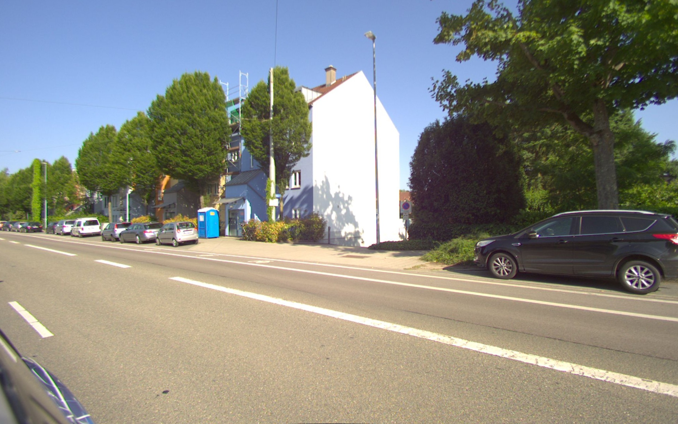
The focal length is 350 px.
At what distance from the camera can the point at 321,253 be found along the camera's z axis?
1608 cm

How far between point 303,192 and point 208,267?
48.3ft

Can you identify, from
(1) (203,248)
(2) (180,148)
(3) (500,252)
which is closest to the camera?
(3) (500,252)

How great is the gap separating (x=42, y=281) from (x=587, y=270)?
41.9 feet

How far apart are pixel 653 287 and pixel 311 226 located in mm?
18370

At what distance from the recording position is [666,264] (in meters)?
7.08

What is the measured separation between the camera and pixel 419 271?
10691mm

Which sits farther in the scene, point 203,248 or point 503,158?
point 203,248

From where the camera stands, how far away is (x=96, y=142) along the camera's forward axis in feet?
138

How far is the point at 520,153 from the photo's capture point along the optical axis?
1676 centimetres

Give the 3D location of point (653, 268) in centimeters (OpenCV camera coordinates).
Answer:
(640, 111, 706)

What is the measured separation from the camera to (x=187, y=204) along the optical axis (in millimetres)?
33828

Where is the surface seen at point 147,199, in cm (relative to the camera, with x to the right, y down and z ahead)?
(-1969, -117, 3715)

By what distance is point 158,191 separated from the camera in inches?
1644

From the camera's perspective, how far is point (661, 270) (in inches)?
273

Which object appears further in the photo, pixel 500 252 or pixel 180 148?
pixel 180 148

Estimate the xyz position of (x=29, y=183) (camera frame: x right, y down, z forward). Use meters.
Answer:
(-52.03, -4.56, 60.25)

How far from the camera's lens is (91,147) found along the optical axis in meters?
41.9

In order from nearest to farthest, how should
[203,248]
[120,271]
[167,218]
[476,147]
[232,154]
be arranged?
1. [120,271]
2. [476,147]
3. [203,248]
4. [232,154]
5. [167,218]

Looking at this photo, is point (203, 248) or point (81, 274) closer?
point (81, 274)

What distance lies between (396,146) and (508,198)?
18.4 meters

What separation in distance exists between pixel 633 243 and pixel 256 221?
752 inches

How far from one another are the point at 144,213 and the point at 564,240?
43.3 meters
